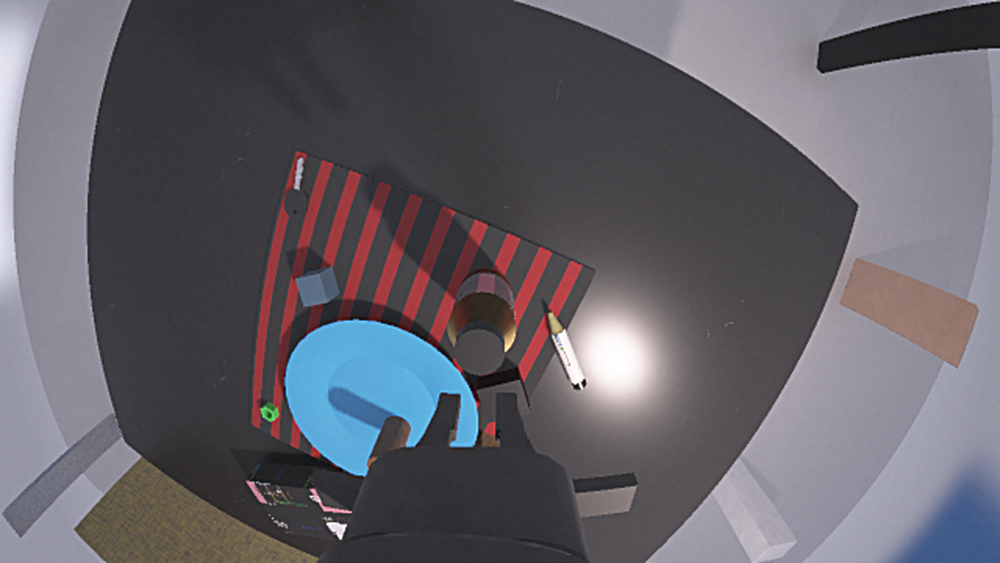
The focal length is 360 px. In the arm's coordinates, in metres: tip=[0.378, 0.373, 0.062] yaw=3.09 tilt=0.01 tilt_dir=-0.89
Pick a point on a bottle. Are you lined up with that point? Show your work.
Bottle: at (482, 321)
Where the gripper would land: (482, 347)
Gap right in the picture ≈ -0.001 m
Gap up in the picture ≈ 0.012 m
Picture right, in the arm's axes = (cos(yaw), sin(yaw)) = (cos(3.09), sin(3.09)) = (-0.999, 0.052)
Picture up, in the arm's axes = (-sin(yaw), cos(yaw)) = (-0.052, -0.999)
Move = gap right × picture right + gap up × picture up = -0.001 × (-0.999, 0.052) + 0.012 × (-0.052, -0.999) = (0.000, -0.012) m
Target = tip + move = (0.378, 0.373) + (0.000, -0.012) = (0.378, 0.361) m
Distance to move = √(0.000² + (-0.012)²) = 0.012 m
Lined up (within 0.02 m)? 0.012 < 0.02, so yes
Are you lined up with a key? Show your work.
Key: at (297, 196)
Where the gripper would land: (482, 347)
Gap right in the picture ≈ -0.171 m
Gap up in the picture ≈ 0.091 m
Picture right, in the arm's axes = (cos(yaw), sin(yaw)) = (cos(3.09), sin(3.09)) = (-0.999, 0.052)
Picture up, in the arm's axes = (-sin(yaw), cos(yaw)) = (-0.052, -0.999)
Move = gap right × picture right + gap up × picture up = -0.171 × (-0.999, 0.052) + 0.091 × (-0.052, -0.999) = (0.166, -0.100) m
Target = tip + move = (0.378, 0.373) + (0.166, -0.100) = (0.544, 0.273) m
Distance to move = √(0.166² + (-0.100)²) = 0.194 m
Lined up (within 0.02 m)? 0.194 ≥ 0.02, so no
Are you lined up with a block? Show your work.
Block: at (502, 383)
Where the gripper would land: (482, 347)
Gap right in the picture ≈ 0.011 m
Gap up in the picture ≈ -0.080 m
Picture right, in the arm's axes = (cos(yaw), sin(yaw)) = (cos(3.09), sin(3.09)) = (-0.999, 0.052)
Picture up, in the arm's axes = (-sin(yaw), cos(yaw)) = (-0.052, -0.999)
Move = gap right × picture right + gap up × picture up = 0.011 × (-0.999, 0.052) + (-0.080) × (-0.052, -0.999) = (-0.007, 0.080) m
Target = tip + move = (0.378, 0.373) + (-0.007, 0.080) = (0.371, 0.453) m
Distance to move = √((-0.007)² + 0.080²) = 0.080 m
Lined up (within 0.02 m)? 0.080 ≥ 0.02, so no
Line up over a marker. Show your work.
Marker: at (566, 352)
Where the gripper would land: (482, 347)
Gap right in the picture ≈ 0.069 m
Gap up in the picture ≈ -0.055 m
Picture right, in the arm's axes = (cos(yaw), sin(yaw)) = (cos(3.09), sin(3.09)) = (-0.999, 0.052)
Picture up, in the arm's axes = (-sin(yaw), cos(yaw)) = (-0.052, -0.999)
Move = gap right × picture right + gap up × picture up = 0.069 × (-0.999, 0.052) + (-0.055) × (-0.052, -0.999) = (-0.066, 0.059) m
Target = tip + move = (0.378, 0.373) + (-0.066, 0.059) = (0.312, 0.432) m
Distance to move = √((-0.066)² + 0.059²) = 0.089 m
Lined up before moving (within 0.02 m)? 0.089 ≥ 0.02, so no
